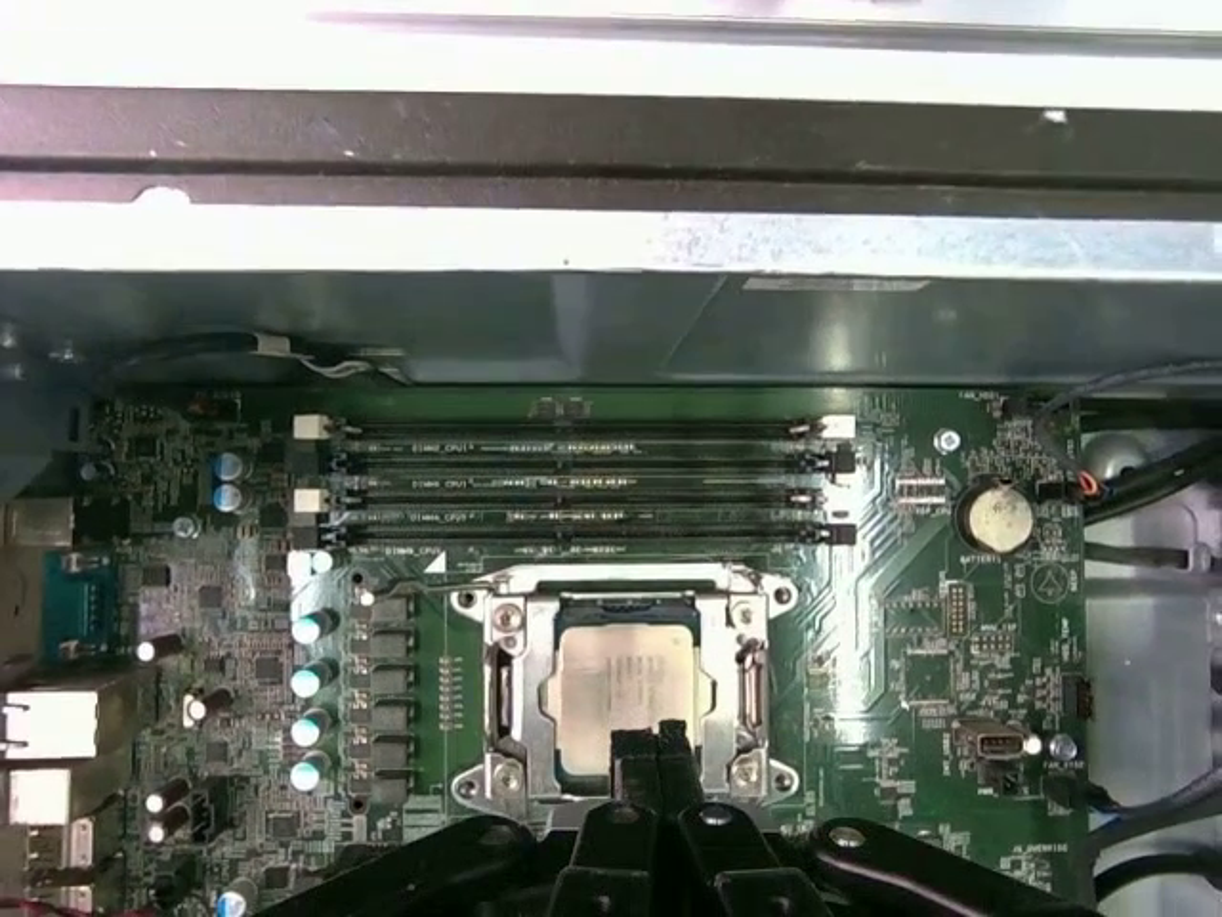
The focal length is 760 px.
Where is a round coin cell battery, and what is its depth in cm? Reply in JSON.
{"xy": [995, 512], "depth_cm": 22.7}
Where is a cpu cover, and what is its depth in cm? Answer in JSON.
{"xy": [512, 640], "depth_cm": 22.1}
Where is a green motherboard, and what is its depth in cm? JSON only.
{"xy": [900, 629], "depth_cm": 23.0}
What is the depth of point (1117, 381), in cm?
19.9
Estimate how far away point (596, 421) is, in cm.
22.6
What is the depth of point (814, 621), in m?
0.23
